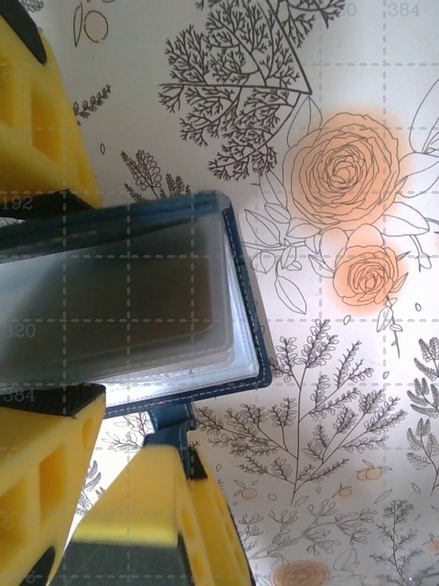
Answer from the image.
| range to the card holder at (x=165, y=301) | 9 cm. |
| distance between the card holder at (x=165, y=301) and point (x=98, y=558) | 8 cm. |
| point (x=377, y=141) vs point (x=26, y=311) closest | Point (x=26, y=311). |
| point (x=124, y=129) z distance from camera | 12 cm. |
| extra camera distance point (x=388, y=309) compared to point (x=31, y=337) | 6 cm. |
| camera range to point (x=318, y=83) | 11 cm. |
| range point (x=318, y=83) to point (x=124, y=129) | 6 cm. |
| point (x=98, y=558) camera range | 11 cm. |
